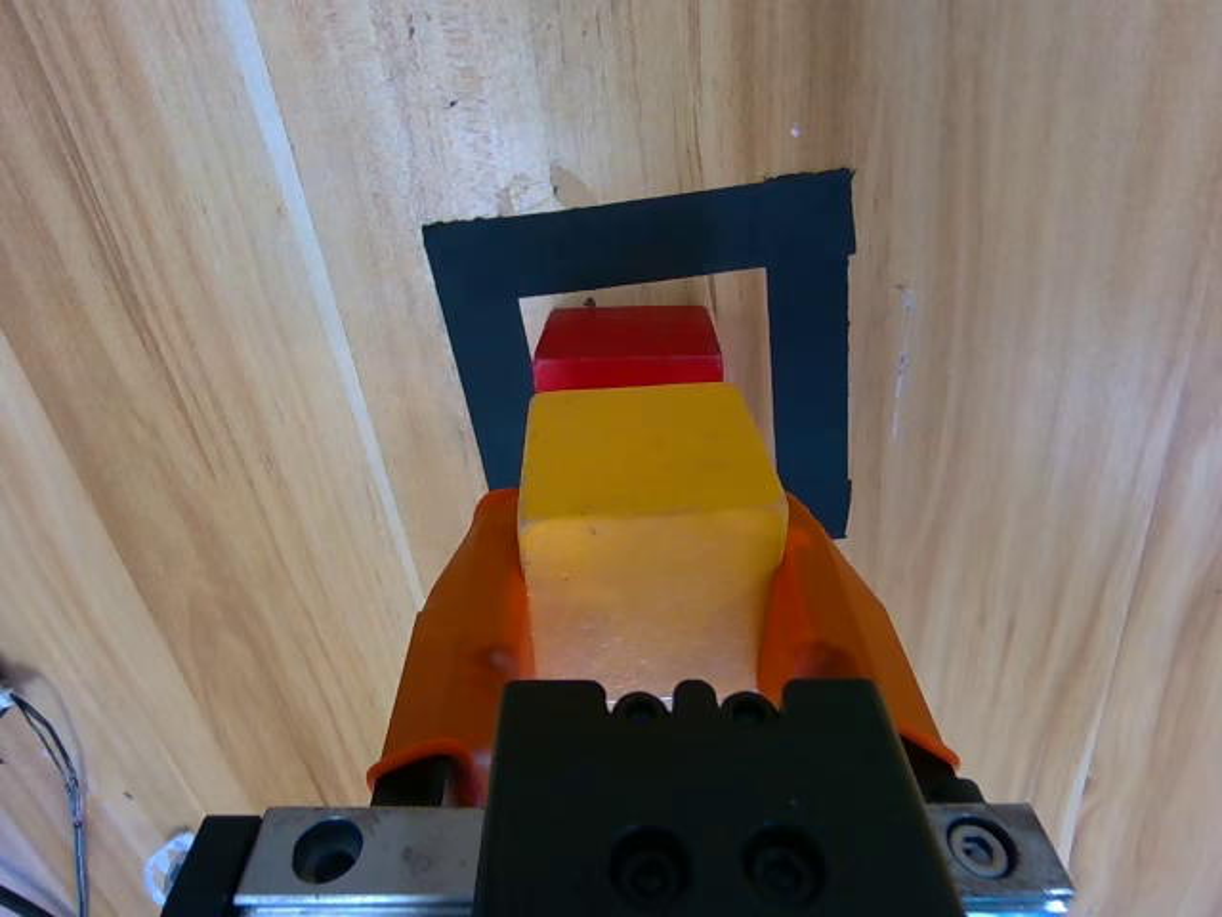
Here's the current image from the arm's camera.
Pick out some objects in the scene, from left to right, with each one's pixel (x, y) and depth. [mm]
1. red block: [579, 348], 161 mm
2. black tape square: [799, 228], 181 mm

